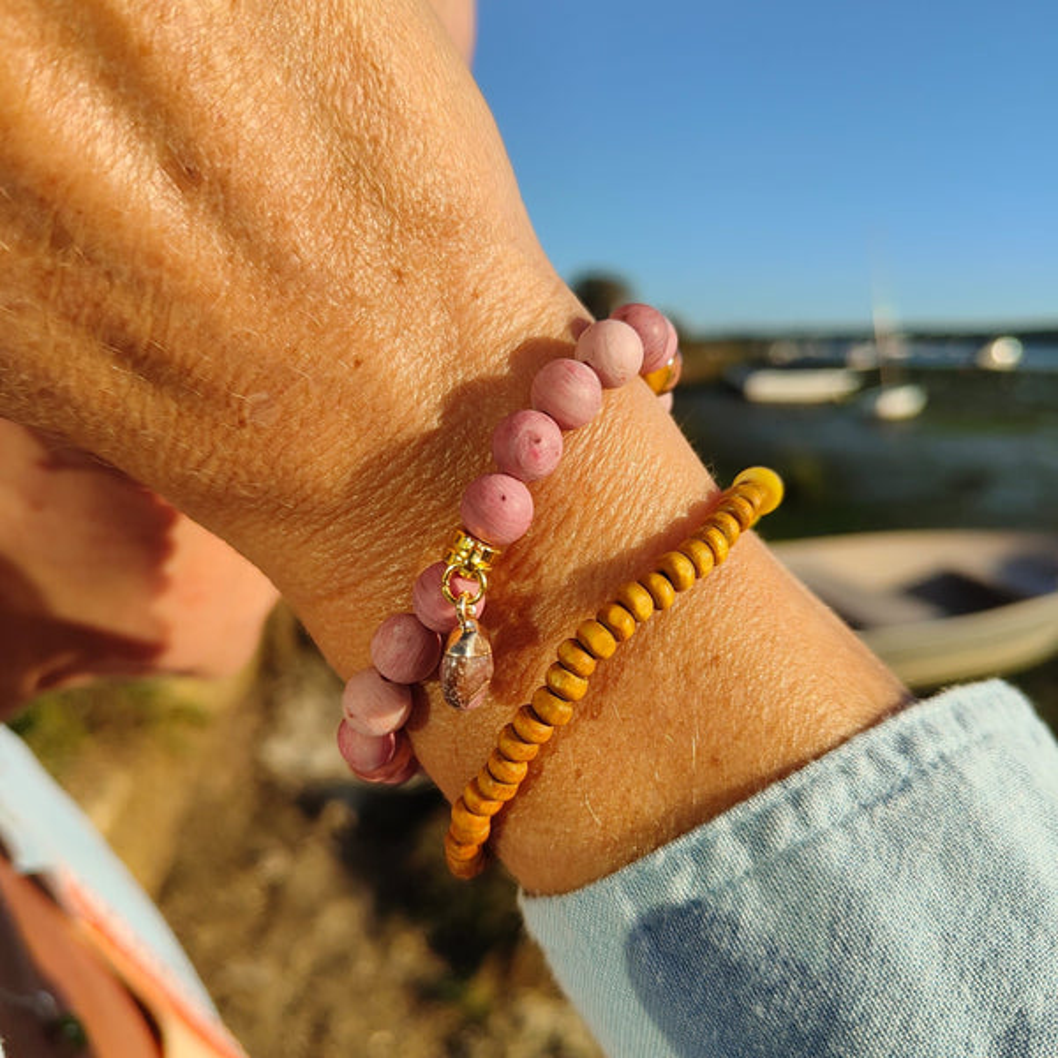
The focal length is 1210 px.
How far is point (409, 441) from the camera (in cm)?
15.3
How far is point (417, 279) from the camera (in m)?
0.149
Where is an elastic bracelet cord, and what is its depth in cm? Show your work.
Pixel: (487, 540)
Edge pixels: (350, 766), (639, 307)
Apparent span = √((639 - 350)² + (766 - 307)²) = 542 px
True span ≈ 6.9 cm
Depth = focal length · true span / apparent span = 1210 · 6.9 / 542 = 15.4 cm
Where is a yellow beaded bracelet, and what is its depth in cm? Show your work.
Pixel: (589, 655)
Edge pixels: (445, 856), (766, 468)
Apparent span = √((766 - 445)² + (856 - 468)²) = 504 px
True span ≈ 6.2 cm
Depth = focal length · true span / apparent span = 1210 · 6.2 / 504 = 14.9 cm
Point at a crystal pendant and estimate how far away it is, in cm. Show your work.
Pixel: (466, 665)
Edge pixels: (462, 709), (469, 618)
Apparent span = √((469 - 462)² + (709 - 618)²) = 91 px
True span ≈ 1.2 cm
Depth = focal length · true span / apparent span = 1210 · 1.2 / 91 = 16.0 cm
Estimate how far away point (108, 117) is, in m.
0.135
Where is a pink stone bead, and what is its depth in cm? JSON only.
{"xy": [404, 649], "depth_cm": 15.4}
